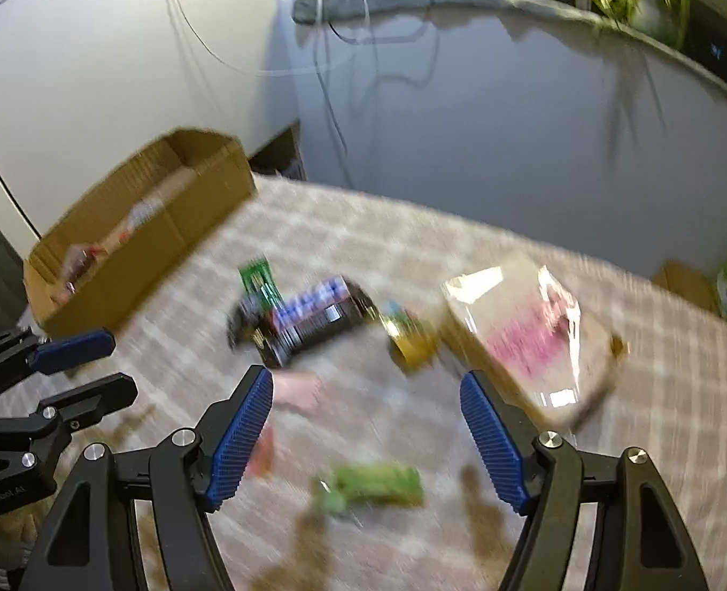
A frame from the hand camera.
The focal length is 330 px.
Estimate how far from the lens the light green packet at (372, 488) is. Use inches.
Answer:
5.7 inches
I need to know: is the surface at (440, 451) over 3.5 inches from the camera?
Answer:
Yes
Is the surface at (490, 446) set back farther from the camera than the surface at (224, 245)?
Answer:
No
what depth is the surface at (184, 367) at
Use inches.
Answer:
8.3 inches
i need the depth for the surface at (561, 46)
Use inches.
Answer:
14.1 inches
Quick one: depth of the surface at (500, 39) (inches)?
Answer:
16.0 inches
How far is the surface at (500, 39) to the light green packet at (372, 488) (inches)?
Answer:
25.3 inches
